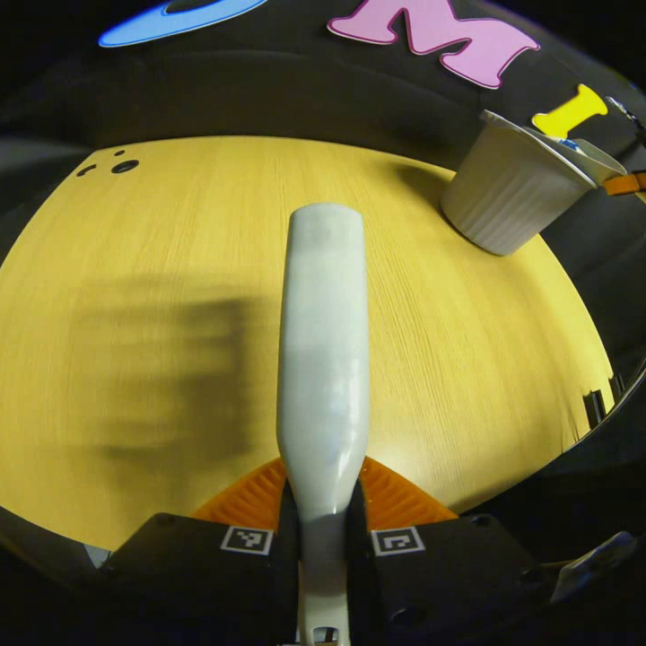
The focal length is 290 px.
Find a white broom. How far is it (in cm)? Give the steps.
Location: (324, 341)
Endpoints: (277, 424), (368, 424)
Apparent span = 368 - 277 = 91 px
Real span ≈ 3.5 cm
Distance = focal length × real span / apparent span = 290 × 3.5 / 91 = 11.2 cm
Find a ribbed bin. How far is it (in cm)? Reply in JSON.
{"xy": [510, 193], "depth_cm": 32.1}
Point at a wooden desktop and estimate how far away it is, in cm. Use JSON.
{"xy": [128, 270], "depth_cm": 26.0}
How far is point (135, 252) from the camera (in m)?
0.272
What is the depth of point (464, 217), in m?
0.412
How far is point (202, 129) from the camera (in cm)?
40.6
